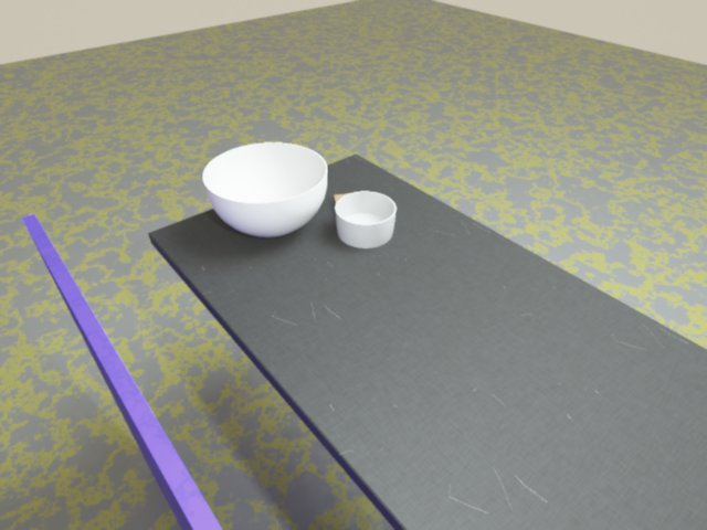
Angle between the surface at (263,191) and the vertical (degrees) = 45
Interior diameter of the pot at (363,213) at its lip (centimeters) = 12
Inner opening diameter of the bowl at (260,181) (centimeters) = 23
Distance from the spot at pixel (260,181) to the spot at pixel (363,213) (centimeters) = 24
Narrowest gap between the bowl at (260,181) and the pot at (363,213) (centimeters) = 3
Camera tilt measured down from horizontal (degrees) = 39
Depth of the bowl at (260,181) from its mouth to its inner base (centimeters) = 12
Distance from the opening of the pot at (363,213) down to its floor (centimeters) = 5
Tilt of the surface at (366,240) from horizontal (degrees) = 85
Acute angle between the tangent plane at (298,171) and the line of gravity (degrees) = 19
